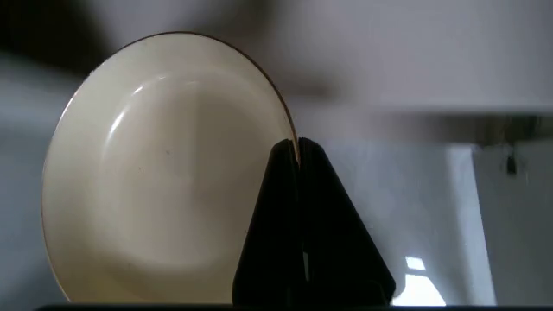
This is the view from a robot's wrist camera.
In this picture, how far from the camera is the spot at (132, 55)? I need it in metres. 0.157 m
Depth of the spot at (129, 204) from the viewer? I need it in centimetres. 17.0 cm
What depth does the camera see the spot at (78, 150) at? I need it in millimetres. 165 mm
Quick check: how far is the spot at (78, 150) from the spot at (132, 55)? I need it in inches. 2.5 in
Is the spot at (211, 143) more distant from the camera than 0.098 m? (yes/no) Yes
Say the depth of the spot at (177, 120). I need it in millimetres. 166 mm
